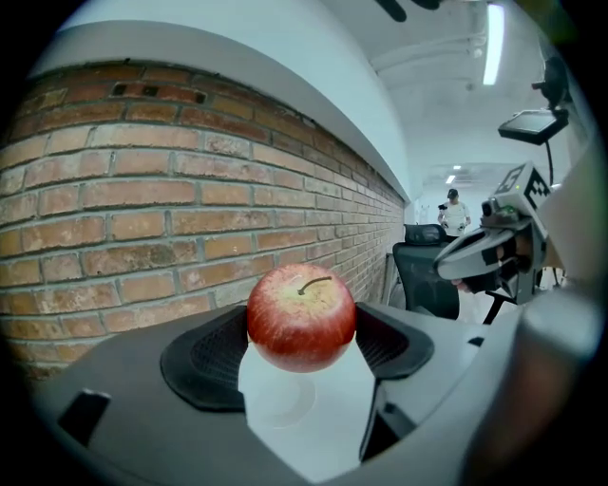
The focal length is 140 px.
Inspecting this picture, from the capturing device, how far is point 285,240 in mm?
403

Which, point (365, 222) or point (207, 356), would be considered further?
point (365, 222)

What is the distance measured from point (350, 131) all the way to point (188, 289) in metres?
0.691

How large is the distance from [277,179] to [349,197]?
418mm

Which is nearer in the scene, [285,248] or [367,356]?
[367,356]

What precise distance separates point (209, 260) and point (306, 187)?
1.151 feet

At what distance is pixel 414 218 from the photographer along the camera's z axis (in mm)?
2358

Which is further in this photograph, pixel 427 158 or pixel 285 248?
pixel 427 158

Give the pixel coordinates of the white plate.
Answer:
(282,403)

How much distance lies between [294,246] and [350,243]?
1.231 feet

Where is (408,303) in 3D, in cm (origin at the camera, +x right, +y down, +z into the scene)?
(62.8, 37.7, 70.3)

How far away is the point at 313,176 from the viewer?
47.5cm

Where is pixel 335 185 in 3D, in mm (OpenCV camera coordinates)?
(141, -233, 578)

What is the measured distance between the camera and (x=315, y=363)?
0.065 metres

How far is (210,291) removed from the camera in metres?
0.264

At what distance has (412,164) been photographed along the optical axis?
7.311 ft

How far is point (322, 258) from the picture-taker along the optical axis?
0.535m

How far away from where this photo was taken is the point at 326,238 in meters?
0.547
